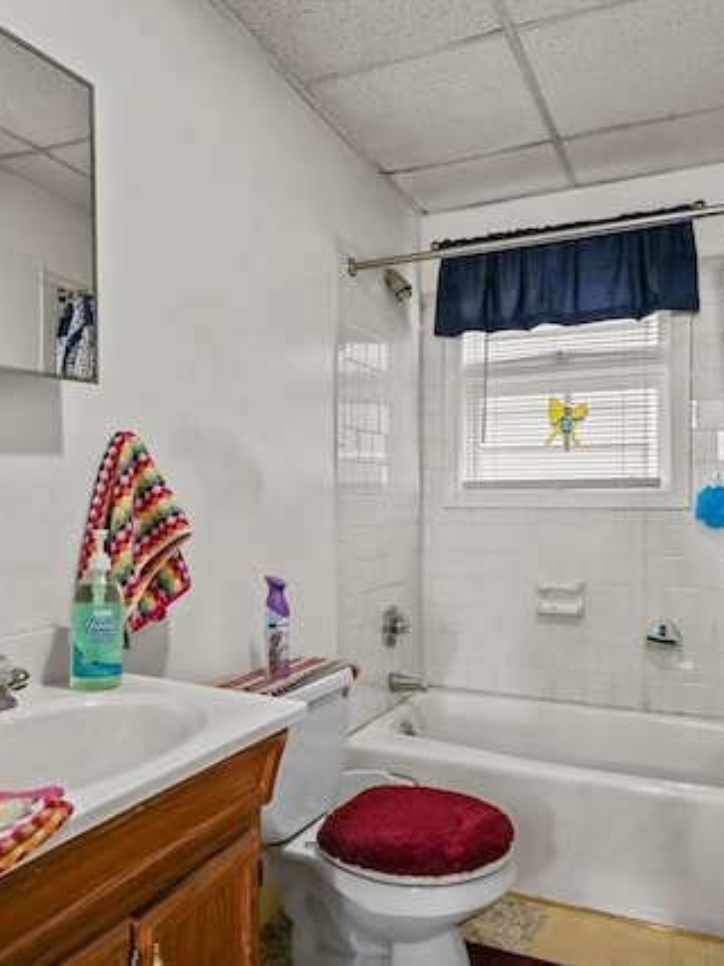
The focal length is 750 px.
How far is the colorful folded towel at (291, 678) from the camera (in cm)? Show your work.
Endpoints: (217, 685), (359, 669)
True size: about 34.2 cm
Size in pixels = sqrt((359 - 217)^2 + (685 - 669)^2) = 143 px
Depth = focal length * true size / size in pixels = 750 * 34.2 / 143 = 179.4 cm
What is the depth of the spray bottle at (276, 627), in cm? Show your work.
Endpoints: (276, 576), (277, 679)
True size: about 26.0 cm
Size in pixels = sqrt((277 - 276)^2 + (679 - 576)^2) = 103 px
Depth = focal length * true size / size in pixels = 750 * 26.0 / 103 = 189.3 cm
